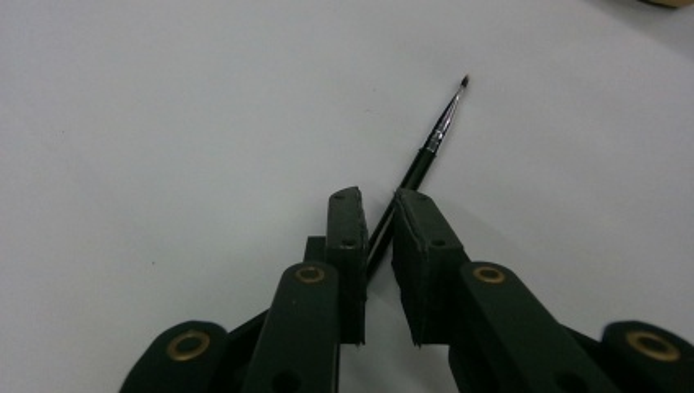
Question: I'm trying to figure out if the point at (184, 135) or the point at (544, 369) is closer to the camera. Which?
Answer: The point at (544, 369)

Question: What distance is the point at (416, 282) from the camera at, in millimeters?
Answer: Approximately 73 mm

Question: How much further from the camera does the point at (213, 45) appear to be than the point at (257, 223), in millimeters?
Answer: Approximately 25 mm

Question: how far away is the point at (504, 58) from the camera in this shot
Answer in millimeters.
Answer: Approximately 137 mm

